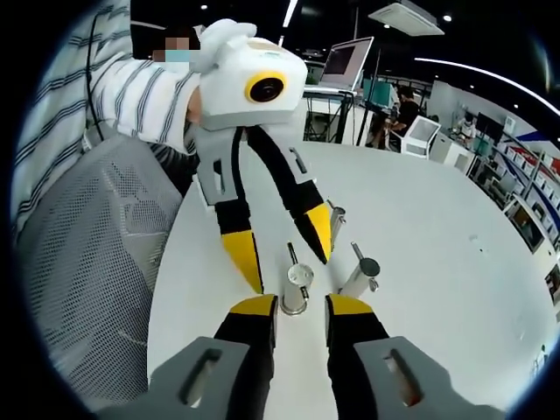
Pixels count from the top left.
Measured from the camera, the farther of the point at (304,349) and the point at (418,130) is the point at (418,130).
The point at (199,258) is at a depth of 20.1 centimetres.
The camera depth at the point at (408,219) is 29.6 centimetres.
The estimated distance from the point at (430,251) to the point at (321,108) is 187.0 centimetres.
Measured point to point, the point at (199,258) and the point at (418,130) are 216.9 centimetres apart.
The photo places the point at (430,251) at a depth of 23.7 centimetres.
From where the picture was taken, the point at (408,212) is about 31.3 centimetres away.
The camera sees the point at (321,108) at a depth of 169.7 centimetres.
